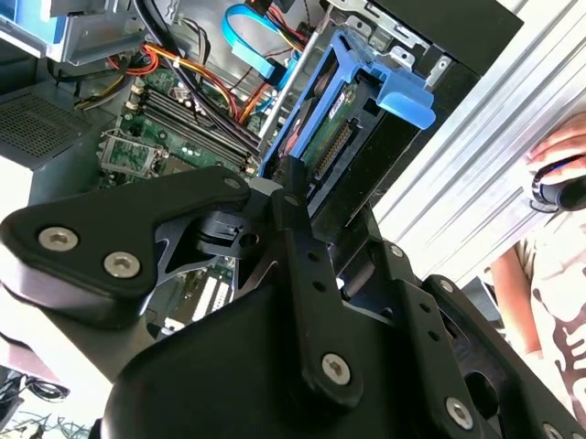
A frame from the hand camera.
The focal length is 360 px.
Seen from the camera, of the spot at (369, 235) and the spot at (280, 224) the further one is the spot at (369, 235).
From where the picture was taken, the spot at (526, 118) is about 0.406 metres away.
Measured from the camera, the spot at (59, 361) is 0.066 metres away.
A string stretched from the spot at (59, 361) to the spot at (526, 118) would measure 0.479 metres.
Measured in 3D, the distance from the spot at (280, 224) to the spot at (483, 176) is 0.426 metres.
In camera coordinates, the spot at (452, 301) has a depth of 0.109 metres.
